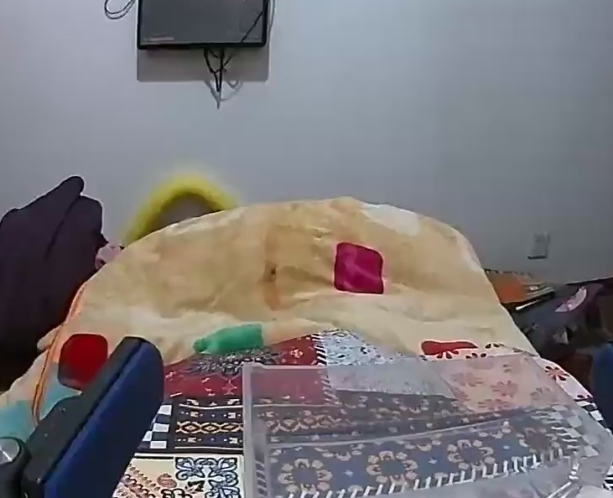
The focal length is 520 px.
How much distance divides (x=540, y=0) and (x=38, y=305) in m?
1.778

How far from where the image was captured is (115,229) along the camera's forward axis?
5.465 ft

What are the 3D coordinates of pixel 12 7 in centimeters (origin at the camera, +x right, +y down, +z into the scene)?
(-100.5, -74.8, 136.4)

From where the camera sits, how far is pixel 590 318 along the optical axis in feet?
4.994

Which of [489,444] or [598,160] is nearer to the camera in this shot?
[489,444]

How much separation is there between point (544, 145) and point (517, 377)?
1.546 m

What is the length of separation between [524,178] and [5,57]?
1890mm

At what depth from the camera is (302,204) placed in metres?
0.954

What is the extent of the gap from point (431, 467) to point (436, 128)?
1.439 meters

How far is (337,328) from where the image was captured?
679 mm

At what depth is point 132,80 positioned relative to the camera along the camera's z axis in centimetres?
150.7

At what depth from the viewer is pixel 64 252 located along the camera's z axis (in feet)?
2.879

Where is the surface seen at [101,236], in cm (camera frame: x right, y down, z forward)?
(-42.3, -1.7, 100.6)

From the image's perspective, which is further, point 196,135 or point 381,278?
point 196,135

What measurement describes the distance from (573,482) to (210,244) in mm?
697

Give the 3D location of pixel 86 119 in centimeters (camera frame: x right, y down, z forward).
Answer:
(-72.3, -39.7, 153.0)

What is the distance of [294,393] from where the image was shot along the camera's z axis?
43.5 cm

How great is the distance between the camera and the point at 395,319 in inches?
30.19

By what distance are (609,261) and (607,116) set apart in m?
0.645

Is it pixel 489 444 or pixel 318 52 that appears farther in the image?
pixel 318 52

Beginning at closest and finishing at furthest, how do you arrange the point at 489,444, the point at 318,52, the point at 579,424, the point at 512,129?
the point at 579,424 → the point at 489,444 → the point at 318,52 → the point at 512,129

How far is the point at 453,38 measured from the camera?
156.4 cm

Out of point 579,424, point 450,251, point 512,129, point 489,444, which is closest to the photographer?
point 579,424
